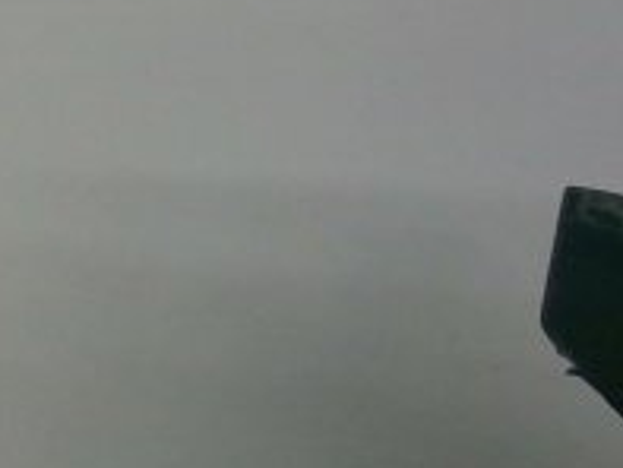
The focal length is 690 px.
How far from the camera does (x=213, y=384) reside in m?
0.15

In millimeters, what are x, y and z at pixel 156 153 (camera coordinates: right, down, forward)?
(-42, -22, 181)

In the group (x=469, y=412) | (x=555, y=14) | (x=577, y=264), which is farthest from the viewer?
(x=555, y=14)

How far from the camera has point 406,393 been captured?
0.499 feet

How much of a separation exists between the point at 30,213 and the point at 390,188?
0.306ft

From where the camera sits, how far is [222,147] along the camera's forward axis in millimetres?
181

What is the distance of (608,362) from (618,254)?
14 mm

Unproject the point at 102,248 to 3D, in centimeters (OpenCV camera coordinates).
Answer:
(-5.2, 0.4, 16.8)

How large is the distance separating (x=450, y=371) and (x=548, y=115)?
0.236ft

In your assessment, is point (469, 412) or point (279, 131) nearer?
point (469, 412)

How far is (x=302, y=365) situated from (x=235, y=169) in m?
0.05

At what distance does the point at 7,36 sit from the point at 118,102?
51 mm

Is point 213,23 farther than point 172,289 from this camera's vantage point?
Yes

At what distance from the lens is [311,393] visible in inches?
5.99

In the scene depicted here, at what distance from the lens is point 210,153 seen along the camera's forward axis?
18.0 centimetres

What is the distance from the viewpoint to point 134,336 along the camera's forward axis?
0.16 m

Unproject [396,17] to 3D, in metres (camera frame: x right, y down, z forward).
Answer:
(0.024, -0.062, 0.200)

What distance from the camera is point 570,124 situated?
18.2cm

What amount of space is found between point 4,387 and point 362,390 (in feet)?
0.26

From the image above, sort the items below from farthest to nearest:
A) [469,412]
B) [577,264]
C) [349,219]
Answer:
[349,219]
[469,412]
[577,264]

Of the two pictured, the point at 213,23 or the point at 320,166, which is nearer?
the point at 320,166

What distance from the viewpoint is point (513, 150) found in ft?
0.59

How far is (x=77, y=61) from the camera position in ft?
0.65
